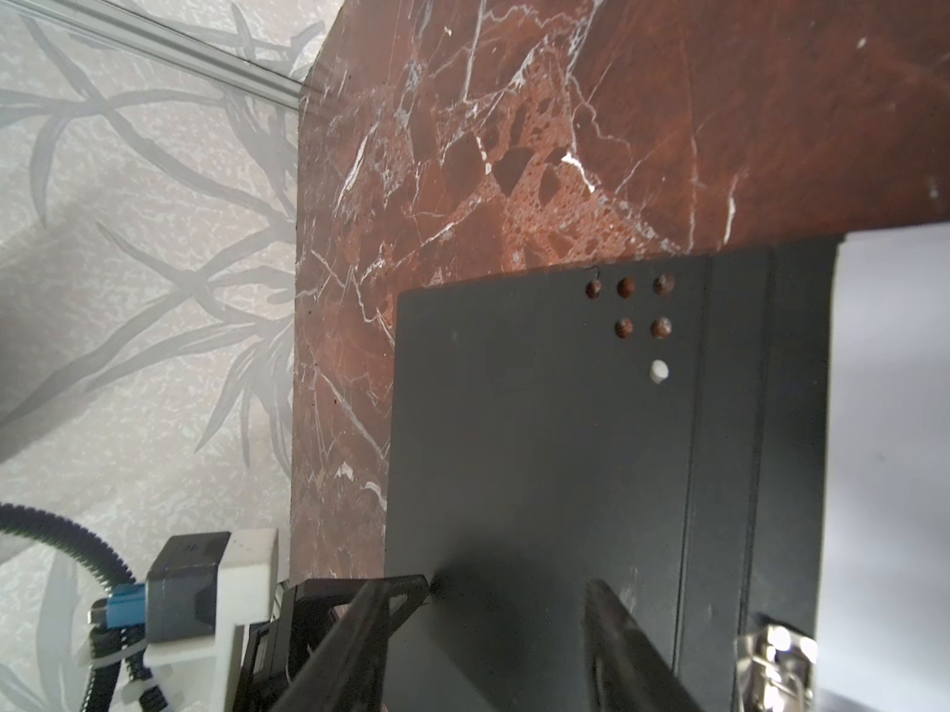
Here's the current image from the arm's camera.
Query: so is the shiny knurled metal clip left of the tool tip or what
Return JSON.
Result: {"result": false}
Query: How far ahead along the tool axis is the shiny knurled metal clip from the TCP? (Unit: centimetres) Return JSON.
Result: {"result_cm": 0.7}
